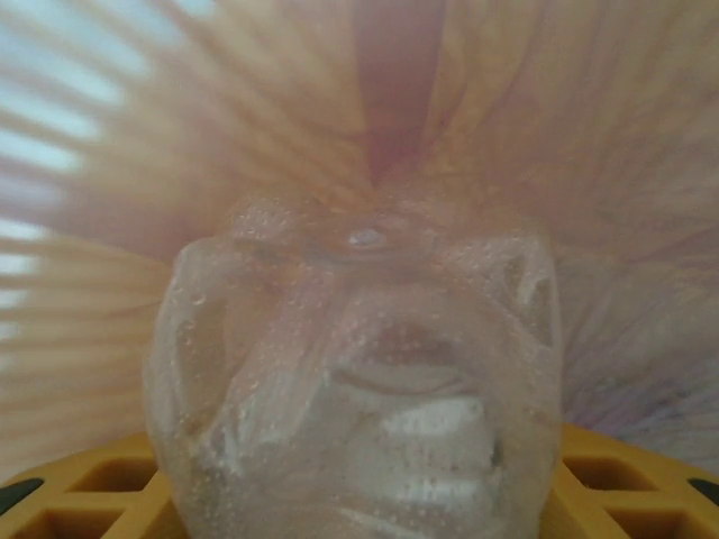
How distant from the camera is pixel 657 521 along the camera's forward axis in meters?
0.059

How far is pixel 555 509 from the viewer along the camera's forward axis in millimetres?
61

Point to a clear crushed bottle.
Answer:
(360, 381)

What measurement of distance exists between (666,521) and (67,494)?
3.20 inches

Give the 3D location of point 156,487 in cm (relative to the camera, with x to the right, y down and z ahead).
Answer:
(-3.0, 3.2, 6.4)

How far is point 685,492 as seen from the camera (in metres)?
0.060

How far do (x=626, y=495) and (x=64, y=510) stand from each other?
75 millimetres

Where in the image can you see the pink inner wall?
(394, 101)

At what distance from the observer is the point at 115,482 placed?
0.238 feet

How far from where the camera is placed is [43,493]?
0.199 ft

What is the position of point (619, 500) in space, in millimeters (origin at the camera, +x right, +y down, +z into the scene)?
(35, 31, 59)

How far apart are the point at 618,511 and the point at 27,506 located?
78mm

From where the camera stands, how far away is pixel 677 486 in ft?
0.201

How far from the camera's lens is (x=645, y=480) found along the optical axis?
2.52 inches

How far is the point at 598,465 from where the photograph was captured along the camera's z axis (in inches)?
2.81
